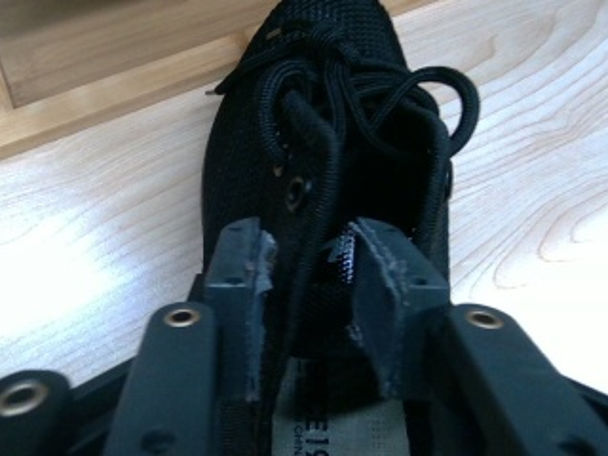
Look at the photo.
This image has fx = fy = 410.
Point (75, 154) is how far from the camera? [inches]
It's roughly 8.3 in from the lens.

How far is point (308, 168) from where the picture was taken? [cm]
The camera is 9.2 cm from point (308, 168).

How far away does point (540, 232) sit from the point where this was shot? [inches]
Somewhere near 8.7 in.

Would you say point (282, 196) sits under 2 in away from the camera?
No

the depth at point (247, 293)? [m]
Maybe 0.076 m.

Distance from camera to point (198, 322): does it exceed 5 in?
No

